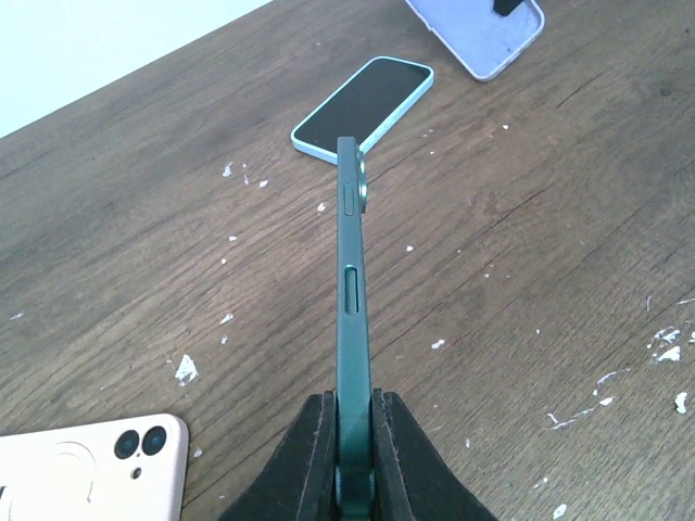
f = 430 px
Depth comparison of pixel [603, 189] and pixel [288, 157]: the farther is pixel [288, 157].
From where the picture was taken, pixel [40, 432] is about 26.2 centimeters away.
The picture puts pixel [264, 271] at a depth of 32.3 centimeters.
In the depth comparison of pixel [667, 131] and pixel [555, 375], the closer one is pixel [555, 375].
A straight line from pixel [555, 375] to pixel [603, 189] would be 15.7 centimeters long.
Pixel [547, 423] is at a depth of 23.0 centimeters.
